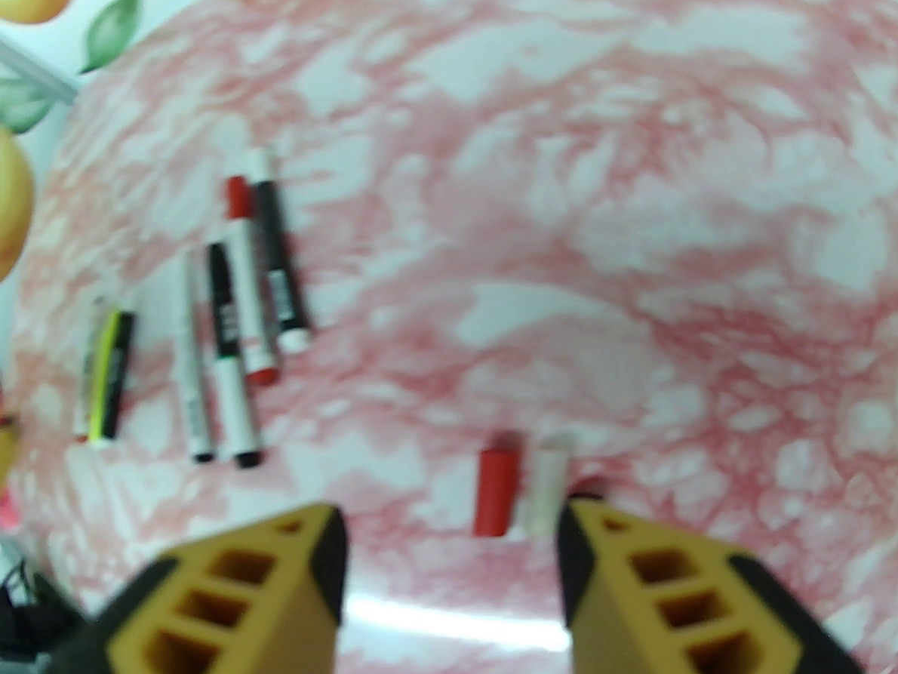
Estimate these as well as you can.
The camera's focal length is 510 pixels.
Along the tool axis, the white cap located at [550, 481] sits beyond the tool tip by 74 millimetres.
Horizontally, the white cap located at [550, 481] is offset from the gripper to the right.
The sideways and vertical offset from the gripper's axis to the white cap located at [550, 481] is 37 millimetres to the right and 72 millimetres down.
